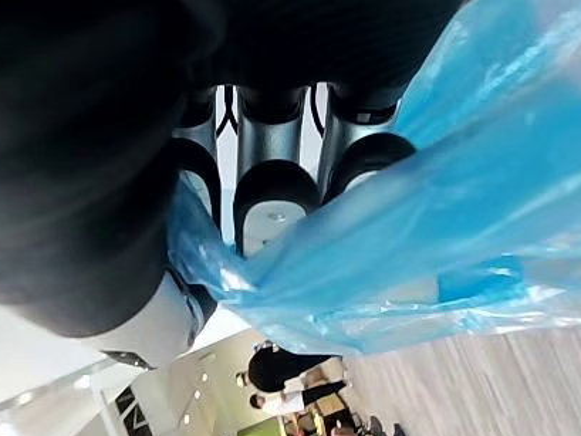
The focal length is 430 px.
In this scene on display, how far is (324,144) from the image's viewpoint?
0.111 meters

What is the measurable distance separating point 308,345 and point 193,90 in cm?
6.6

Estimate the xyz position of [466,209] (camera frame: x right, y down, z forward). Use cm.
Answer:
(3.5, -0.1, 9.1)

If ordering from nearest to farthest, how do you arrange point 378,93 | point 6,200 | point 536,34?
point 6,200 < point 378,93 < point 536,34

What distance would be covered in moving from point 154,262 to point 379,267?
0.046 m

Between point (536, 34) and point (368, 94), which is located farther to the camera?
point (536, 34)

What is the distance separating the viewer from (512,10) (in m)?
0.156

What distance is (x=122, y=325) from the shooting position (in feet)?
0.279

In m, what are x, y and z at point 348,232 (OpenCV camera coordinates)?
(0.012, 0.003, 0.090)

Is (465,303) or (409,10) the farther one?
(465,303)

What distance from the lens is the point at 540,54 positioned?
5.87 inches

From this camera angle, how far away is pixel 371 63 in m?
0.077

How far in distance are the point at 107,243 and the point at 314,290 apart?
0.046 meters

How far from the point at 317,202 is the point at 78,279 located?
6.0 cm

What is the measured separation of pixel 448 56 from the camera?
0.155 meters

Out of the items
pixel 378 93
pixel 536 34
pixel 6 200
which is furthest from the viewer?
pixel 536 34

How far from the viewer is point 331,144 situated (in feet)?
0.356

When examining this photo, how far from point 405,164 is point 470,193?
1.4cm

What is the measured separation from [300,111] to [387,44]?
0.121 ft

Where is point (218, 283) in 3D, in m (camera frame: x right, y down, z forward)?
(-0.016, 0.015, 0.093)

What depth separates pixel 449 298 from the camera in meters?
0.101

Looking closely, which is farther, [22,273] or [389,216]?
[389,216]

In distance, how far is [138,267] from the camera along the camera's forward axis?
7.6cm
